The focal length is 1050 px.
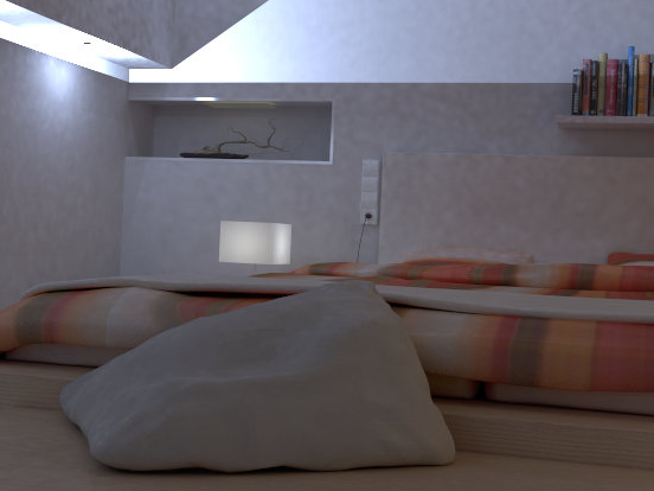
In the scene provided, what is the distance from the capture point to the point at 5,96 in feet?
13.2

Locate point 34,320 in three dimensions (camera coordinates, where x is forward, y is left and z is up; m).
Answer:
(1.82, 0.51, -0.13)

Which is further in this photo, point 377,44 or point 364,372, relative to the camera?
point 377,44

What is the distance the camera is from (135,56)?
15.2ft

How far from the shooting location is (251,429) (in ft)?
4.33

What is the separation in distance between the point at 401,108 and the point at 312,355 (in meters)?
3.32

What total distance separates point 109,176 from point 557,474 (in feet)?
12.3

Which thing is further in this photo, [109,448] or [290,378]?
[290,378]

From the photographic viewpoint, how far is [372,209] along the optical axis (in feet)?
15.3

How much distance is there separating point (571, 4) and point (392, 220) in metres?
1.19

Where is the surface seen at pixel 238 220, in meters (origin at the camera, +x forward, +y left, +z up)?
(4.85, 0.41, 0.12)

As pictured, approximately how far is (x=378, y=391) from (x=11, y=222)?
299 cm

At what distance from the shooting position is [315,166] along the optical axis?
15.6 ft

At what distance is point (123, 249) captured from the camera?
5.00m

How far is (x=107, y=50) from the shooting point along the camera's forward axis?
451 cm

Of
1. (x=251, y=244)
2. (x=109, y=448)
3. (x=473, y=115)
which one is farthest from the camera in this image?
(x=473, y=115)

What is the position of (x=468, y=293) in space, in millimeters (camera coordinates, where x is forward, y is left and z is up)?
(2057, -276, -94)

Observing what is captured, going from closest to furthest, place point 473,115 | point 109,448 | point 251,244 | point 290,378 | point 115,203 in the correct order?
point 109,448
point 290,378
point 251,244
point 473,115
point 115,203

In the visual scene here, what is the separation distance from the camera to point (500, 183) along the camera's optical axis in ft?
14.5

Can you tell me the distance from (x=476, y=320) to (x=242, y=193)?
10.6 feet

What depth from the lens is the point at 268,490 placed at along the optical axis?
1.24m

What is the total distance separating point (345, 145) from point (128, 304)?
2981 mm
